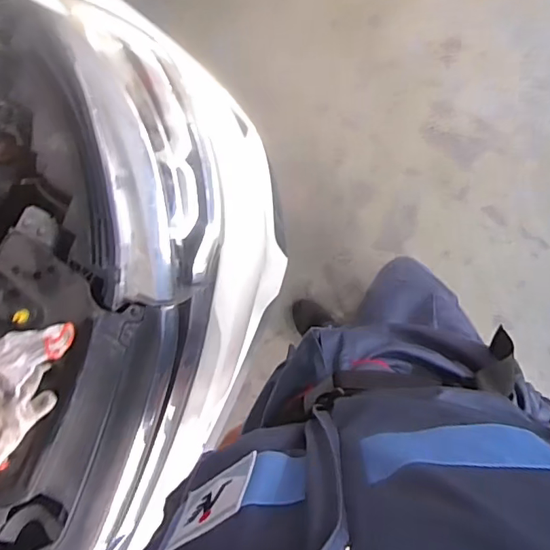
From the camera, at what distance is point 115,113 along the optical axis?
661 mm

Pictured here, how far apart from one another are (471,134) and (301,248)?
23.92 inches

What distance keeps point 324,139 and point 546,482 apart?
3.914 ft

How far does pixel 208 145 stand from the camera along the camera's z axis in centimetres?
76.8

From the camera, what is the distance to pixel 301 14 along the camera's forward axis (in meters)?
1.338

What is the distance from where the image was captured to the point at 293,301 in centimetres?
146.2

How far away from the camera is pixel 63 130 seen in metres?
0.664

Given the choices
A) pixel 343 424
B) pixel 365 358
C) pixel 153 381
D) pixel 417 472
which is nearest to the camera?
pixel 417 472

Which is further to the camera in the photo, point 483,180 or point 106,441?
point 483,180

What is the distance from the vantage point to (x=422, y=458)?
319 mm

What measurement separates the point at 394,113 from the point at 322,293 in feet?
1.928

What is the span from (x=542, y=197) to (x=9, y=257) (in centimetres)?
130.2

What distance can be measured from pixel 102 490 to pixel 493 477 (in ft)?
2.042

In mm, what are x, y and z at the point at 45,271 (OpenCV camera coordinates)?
(-329, -14, 711)

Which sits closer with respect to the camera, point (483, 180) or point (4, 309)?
point (4, 309)

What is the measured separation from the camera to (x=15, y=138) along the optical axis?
2.753ft

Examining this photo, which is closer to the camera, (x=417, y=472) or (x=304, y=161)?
(x=417, y=472)

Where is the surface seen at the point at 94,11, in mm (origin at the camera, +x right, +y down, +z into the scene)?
(-273, -398, 657)

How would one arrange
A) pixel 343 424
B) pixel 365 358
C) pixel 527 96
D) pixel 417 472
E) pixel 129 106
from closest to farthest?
pixel 417 472 → pixel 343 424 → pixel 365 358 → pixel 129 106 → pixel 527 96

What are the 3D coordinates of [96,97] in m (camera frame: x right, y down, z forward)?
(-0.256, -0.258, 0.649)

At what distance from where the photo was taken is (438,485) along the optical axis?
0.288 metres

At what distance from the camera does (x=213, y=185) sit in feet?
2.550

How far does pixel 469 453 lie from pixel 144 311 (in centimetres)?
51.0
